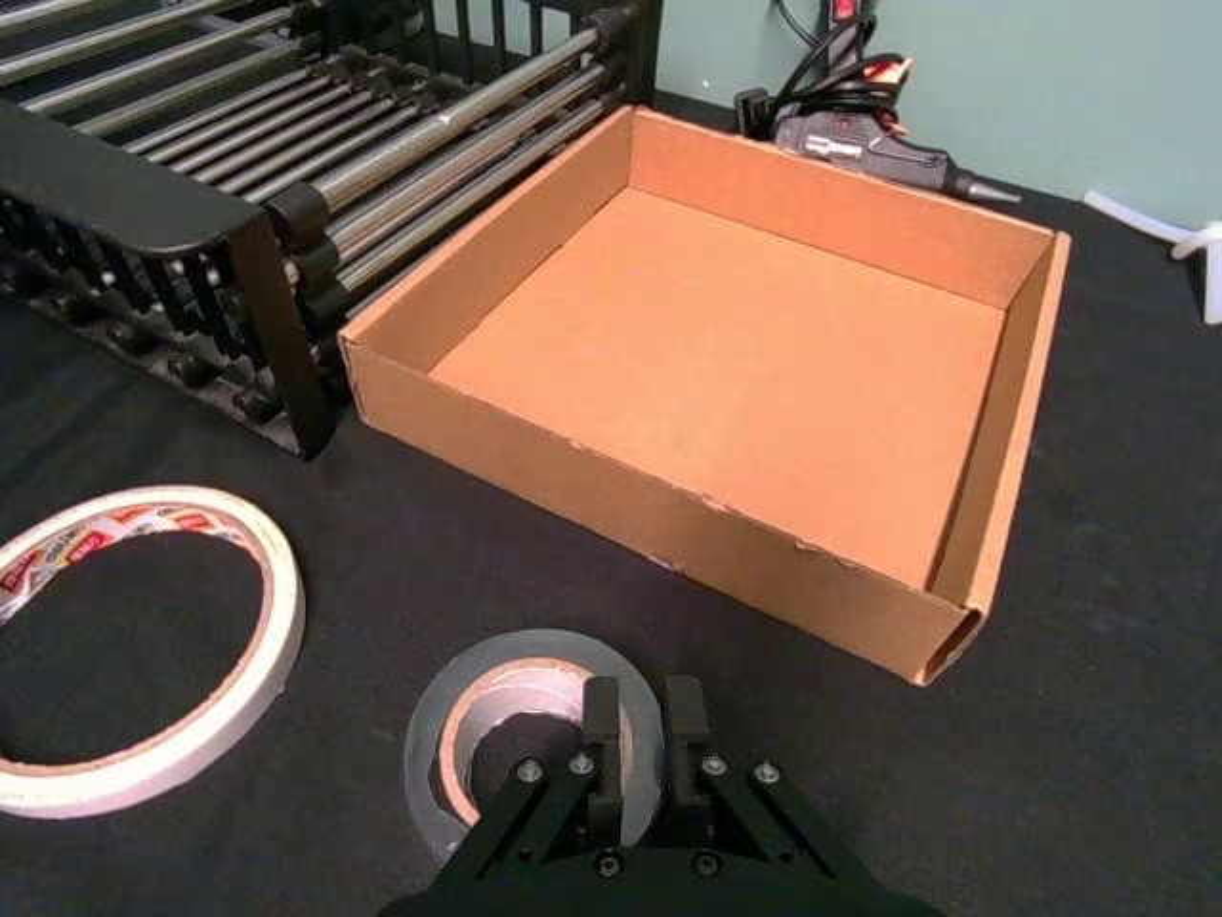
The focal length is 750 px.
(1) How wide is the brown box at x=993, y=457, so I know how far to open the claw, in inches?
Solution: 8.0 inches
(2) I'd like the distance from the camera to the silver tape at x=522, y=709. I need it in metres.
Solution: 0.193 metres
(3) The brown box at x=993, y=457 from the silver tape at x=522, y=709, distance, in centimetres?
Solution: 16.0 centimetres
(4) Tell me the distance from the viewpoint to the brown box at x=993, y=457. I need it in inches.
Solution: 9.1 inches
